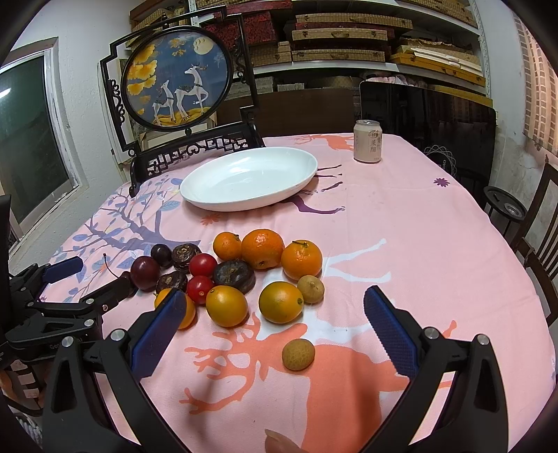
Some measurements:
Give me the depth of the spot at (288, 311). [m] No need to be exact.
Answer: The spot at (288, 311) has a depth from the camera of 0.16 m.
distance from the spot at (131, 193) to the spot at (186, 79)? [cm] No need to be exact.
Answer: The distance from the spot at (131, 193) to the spot at (186, 79) is 33 cm.
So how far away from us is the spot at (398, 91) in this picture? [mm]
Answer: The spot at (398, 91) is at a depth of 827 mm.
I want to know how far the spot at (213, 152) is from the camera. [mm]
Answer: The spot at (213, 152) appears at a camera distance of 577 mm.
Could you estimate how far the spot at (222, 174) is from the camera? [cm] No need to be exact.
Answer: Measured from the camera, the spot at (222, 174) is 45 cm away.
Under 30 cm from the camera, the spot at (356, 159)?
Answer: no
